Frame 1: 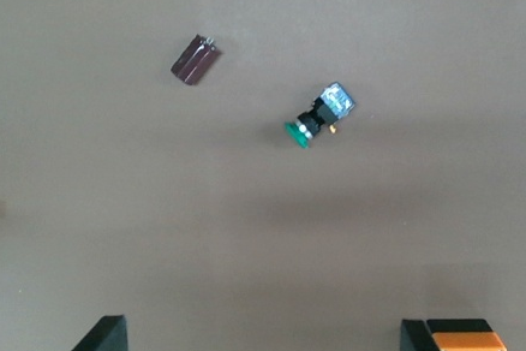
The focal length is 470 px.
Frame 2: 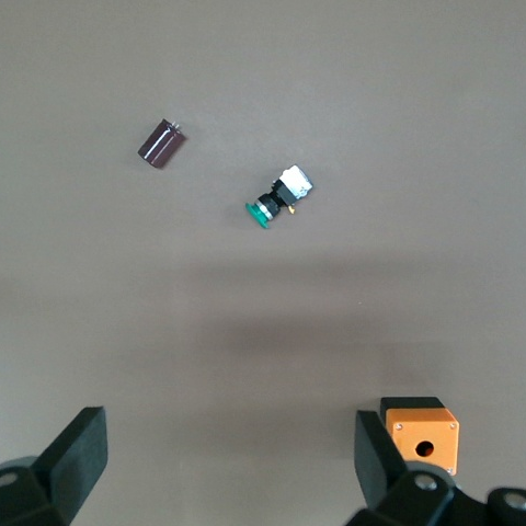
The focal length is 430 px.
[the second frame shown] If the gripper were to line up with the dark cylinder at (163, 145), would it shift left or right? Left
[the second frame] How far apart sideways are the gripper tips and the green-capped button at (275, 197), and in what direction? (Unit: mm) Right 29 millimeters
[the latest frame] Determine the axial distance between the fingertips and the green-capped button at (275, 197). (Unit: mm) 347 millimeters
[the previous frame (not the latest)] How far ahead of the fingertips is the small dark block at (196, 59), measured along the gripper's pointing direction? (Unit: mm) 365 millimeters
